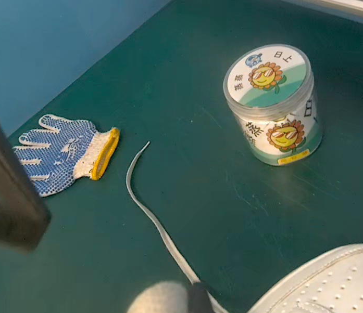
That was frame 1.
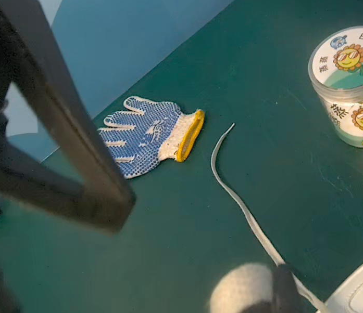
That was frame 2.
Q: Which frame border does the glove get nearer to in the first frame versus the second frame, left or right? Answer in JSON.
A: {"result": "left"}
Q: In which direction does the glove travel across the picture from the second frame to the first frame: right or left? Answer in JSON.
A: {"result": "left"}
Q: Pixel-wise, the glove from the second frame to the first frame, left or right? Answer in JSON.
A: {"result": "left"}
